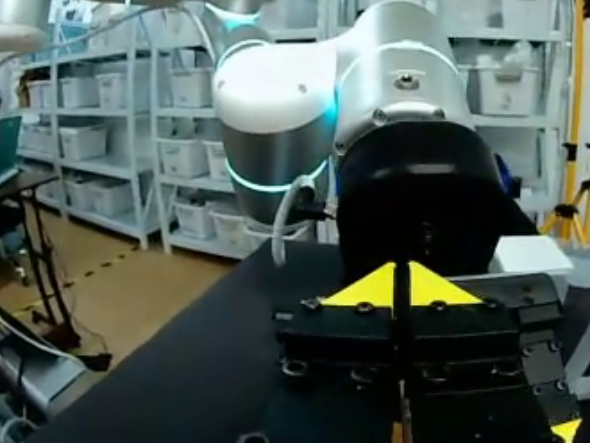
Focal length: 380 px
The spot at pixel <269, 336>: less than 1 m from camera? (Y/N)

Y.

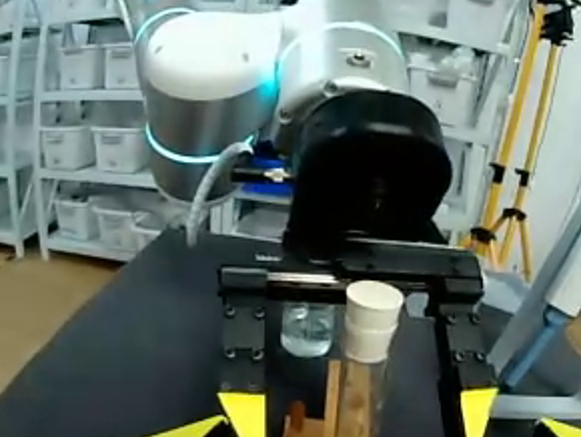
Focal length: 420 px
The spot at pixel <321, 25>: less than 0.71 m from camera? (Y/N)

Y.

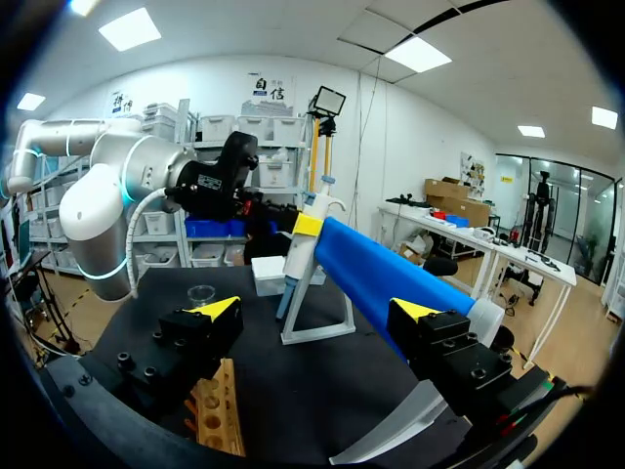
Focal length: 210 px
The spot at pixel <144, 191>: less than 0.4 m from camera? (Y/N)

Y.

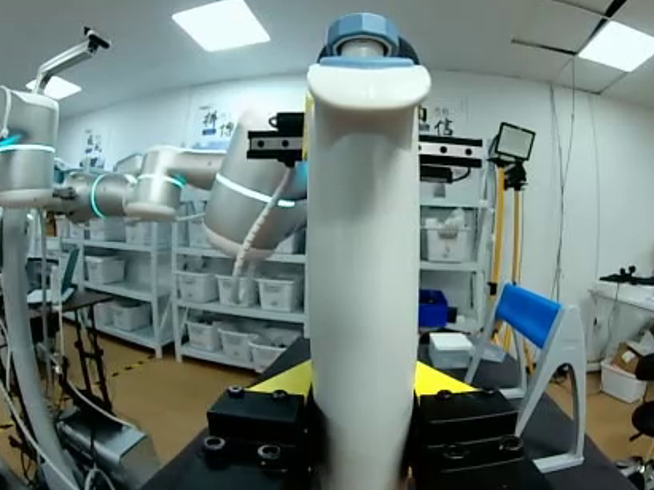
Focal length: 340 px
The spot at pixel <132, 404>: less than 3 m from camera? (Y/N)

Y.

